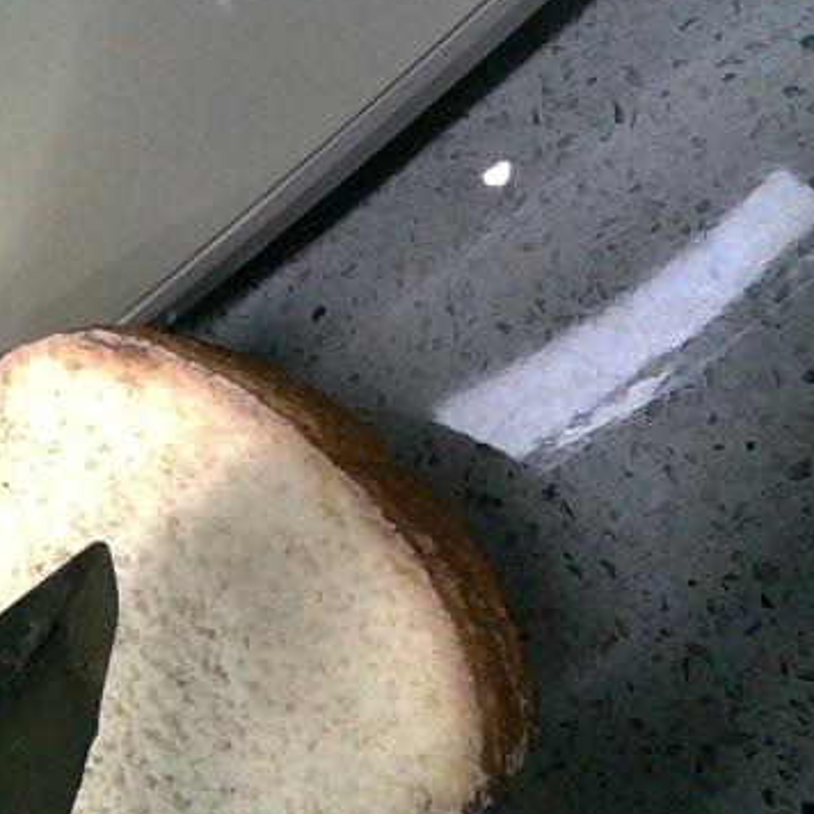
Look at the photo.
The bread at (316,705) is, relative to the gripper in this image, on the left.
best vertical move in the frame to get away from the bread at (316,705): up
